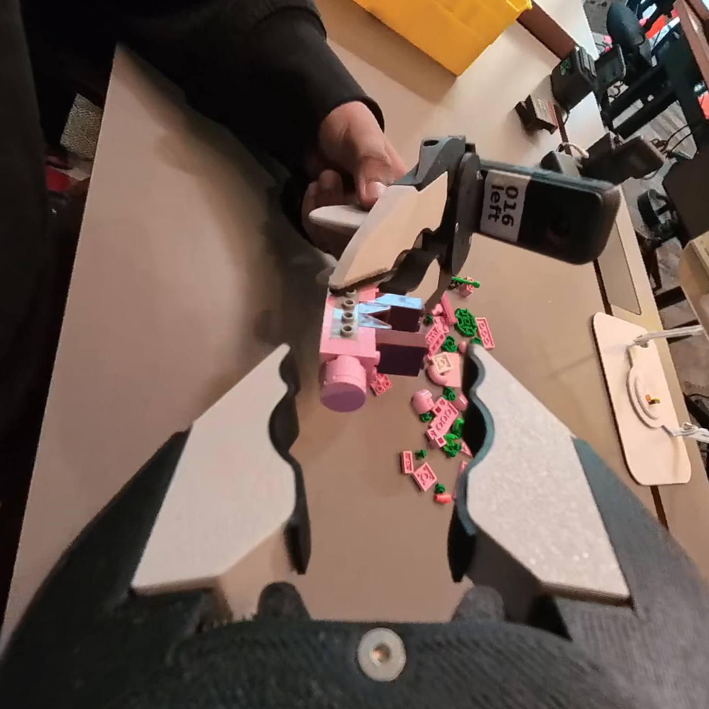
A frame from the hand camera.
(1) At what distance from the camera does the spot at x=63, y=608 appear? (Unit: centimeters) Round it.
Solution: 6 cm.
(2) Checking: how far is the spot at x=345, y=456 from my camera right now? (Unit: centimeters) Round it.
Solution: 27 cm.
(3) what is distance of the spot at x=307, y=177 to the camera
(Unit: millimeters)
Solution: 296 mm.
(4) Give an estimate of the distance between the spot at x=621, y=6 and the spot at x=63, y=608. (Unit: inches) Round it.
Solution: 139 in.
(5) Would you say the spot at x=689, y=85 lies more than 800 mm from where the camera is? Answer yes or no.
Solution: Yes.
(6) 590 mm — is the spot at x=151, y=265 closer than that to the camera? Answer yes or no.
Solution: Yes.
